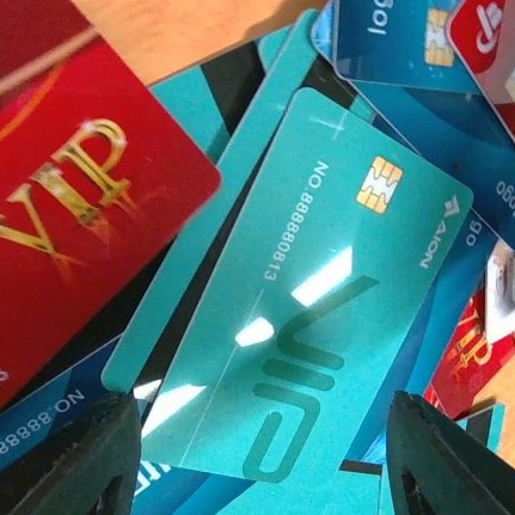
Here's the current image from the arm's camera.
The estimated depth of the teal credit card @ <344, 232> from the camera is 10.4 centimeters.
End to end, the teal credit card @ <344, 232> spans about 8.6 centimeters.
